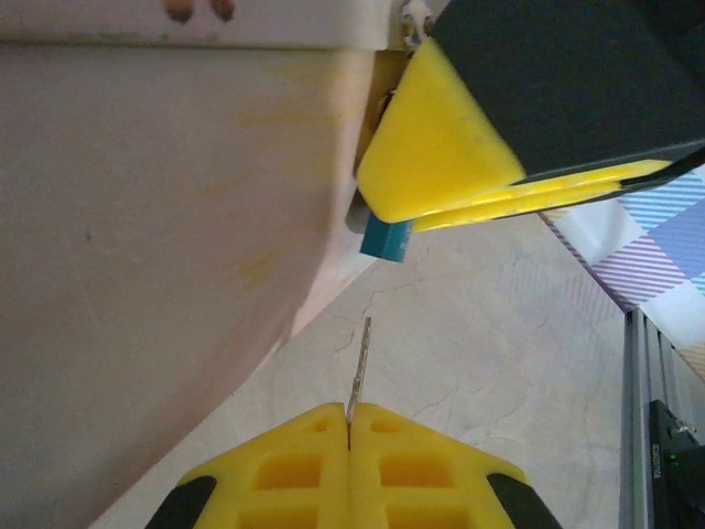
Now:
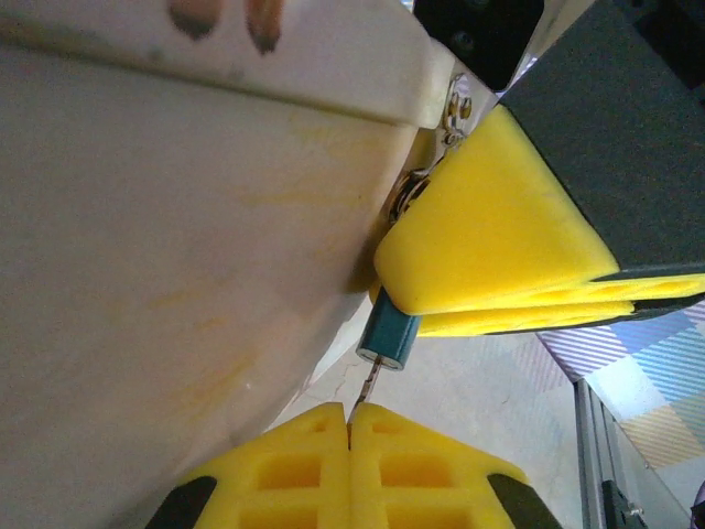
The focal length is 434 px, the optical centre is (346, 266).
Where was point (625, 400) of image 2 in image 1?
[685, 326]
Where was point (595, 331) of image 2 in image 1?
[648, 258]
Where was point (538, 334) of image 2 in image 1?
[587, 266]
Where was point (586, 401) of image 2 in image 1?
[640, 330]
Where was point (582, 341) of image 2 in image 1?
[633, 269]
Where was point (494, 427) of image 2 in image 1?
[525, 347]
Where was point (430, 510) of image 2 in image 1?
on the gripper
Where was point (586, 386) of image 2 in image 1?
[641, 315]
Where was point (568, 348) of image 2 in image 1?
[620, 278]
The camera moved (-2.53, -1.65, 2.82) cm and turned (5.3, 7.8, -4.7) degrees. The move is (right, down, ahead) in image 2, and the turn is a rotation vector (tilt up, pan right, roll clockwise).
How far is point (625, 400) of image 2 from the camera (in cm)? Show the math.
Match in image 1: (685, 326)
Lens distortion: small
Corrected for the turn = (685, 326) rotated by (-5.3, -7.8, 4.7) degrees = (597, 384)
Disparity in x = 597 − 625 = -28 px
Pixels from centre = 597 − 346 = 251 px
Depth = (focal length × move right − pixels from centre × move ahead) / disparity = (434 × (-2.53) − 251 × 2.82) / (-28) = (-1098.02 − 707.82) / (-28) = -1805.84 / (-28) = 64.5 cm
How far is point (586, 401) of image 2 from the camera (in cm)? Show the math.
Match in image 1: (640, 330)
Lens distortion: small
Corrected for the turn = (640, 330) rotated by (-5.3, -7.8, 4.7) degrees = (558, 386)
Disparity in x = 558 − 586 = -28 px
Pixels from centre = 558 − 346 = 212 px
Depth = (focal length × move right − pixels from centre × move ahead) / disparity = (434 × (-2.53) − 212 × 2.82) / (-28) = (-1098.02 − 597.84) / (-28) = -1695.86 / (-28) = 60.6 cm
